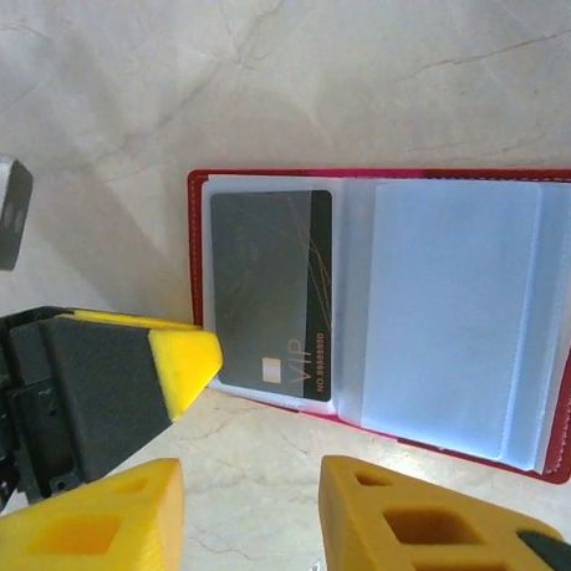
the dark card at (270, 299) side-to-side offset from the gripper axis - right: 1.0 cm
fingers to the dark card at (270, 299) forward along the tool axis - 11.3 cm
